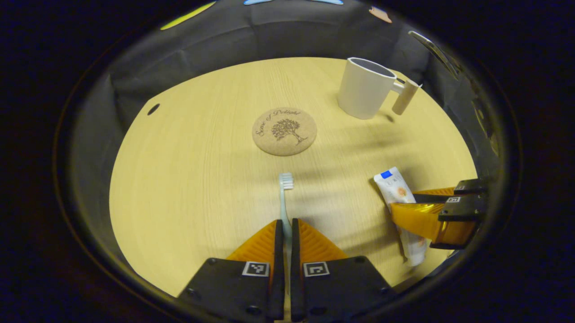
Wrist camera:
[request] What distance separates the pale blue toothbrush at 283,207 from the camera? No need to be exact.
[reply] 15cm.
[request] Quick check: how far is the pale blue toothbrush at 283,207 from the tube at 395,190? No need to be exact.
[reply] 14cm.
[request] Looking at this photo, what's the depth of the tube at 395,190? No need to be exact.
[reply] 14cm.
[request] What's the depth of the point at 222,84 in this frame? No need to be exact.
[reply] 28cm.
